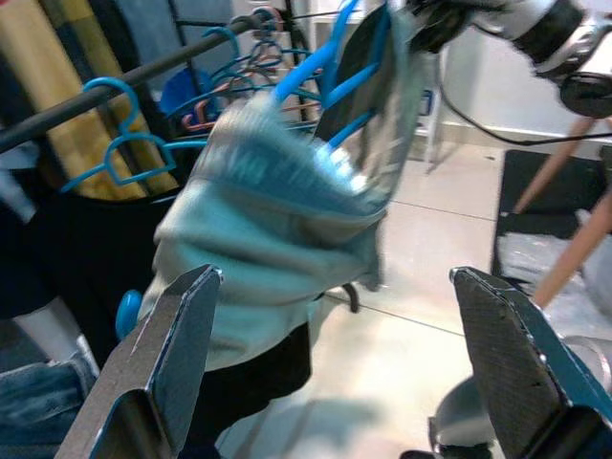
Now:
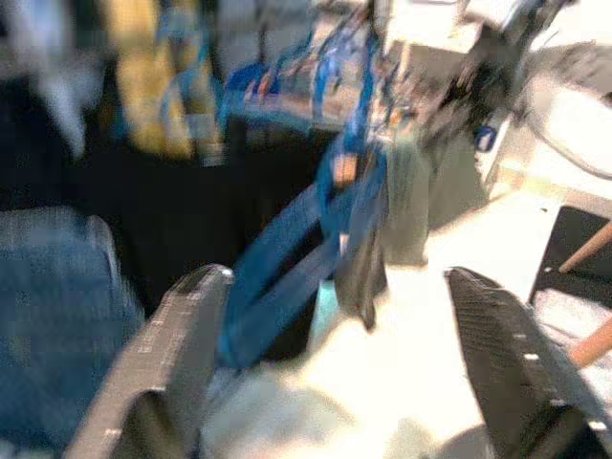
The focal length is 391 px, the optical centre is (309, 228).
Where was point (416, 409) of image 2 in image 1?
[412, 374]
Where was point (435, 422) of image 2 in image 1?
[432, 381]
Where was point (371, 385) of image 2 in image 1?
[366, 362]
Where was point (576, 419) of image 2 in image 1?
on the gripper
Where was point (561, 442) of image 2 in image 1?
on the gripper
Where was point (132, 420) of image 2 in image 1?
on the gripper
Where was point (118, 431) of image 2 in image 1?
on the gripper
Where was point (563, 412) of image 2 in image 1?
on the gripper
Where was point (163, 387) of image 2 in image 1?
on the gripper
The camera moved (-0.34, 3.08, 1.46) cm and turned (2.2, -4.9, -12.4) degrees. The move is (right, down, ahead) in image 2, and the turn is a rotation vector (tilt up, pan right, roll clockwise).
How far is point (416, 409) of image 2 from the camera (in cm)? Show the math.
Same point in image 1: (412, 374)
Lens distortion: small
Without the rotation = (412, 374) rotated by (-2.2, 4.9, 12.4) degrees = (413, 418)
Disparity in y = 418 - 409 = 9 px, too small to triangulate
Estimated depth ~ 104.0 cm
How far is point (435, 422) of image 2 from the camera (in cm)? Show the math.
Same point in image 1: (432, 381)
Lens distortion: small
Without the rotation = (432, 381) rotated by (-2.2, 4.9, 12.4) degrees = (433, 431)
Disparity in y = 431 - 422 = 9 px, too small to triangulate
Estimated depth ~ 101.4 cm
